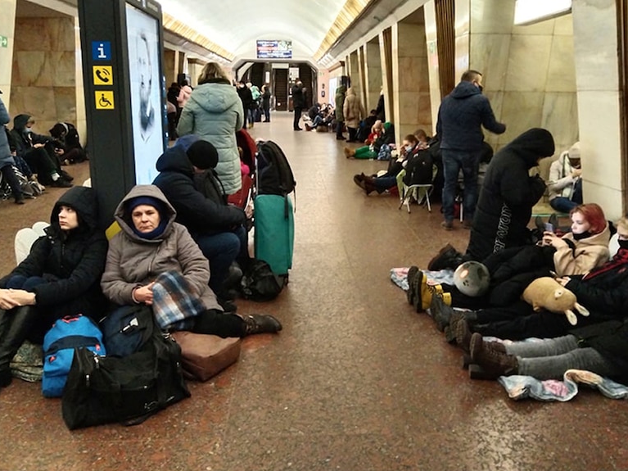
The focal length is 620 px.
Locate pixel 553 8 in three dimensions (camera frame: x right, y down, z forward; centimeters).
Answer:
(251, -238, 647)

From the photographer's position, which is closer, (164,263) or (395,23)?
(164,263)

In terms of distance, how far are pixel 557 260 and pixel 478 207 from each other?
0.84m

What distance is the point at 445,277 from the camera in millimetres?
5134

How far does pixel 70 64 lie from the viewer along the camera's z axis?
1349 cm

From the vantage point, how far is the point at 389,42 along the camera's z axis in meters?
14.7

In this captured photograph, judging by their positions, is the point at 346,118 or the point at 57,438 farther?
the point at 346,118

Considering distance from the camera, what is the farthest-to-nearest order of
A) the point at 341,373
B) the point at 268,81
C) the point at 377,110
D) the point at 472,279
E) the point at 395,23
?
the point at 268,81, the point at 377,110, the point at 395,23, the point at 472,279, the point at 341,373

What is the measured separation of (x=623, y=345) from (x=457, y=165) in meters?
3.96

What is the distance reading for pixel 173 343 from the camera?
130 inches

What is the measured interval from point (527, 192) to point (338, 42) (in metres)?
19.9

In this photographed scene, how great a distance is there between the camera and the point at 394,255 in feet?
19.7

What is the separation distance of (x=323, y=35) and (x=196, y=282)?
28.9m

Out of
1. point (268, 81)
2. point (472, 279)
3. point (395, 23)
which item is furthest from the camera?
point (268, 81)

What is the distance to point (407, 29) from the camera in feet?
42.7

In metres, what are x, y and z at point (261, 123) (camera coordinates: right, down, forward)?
(-2.40, -5.15, 28.56)

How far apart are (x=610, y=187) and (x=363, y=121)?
13.3 metres

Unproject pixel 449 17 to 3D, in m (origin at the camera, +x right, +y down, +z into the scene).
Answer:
(2.00, -3.20, 9.09)

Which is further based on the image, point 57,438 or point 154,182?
point 154,182

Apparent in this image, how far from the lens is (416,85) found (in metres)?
13.1

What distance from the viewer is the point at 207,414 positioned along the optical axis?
314 cm

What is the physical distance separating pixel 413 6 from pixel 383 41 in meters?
3.67

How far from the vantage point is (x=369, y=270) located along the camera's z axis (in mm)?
5526
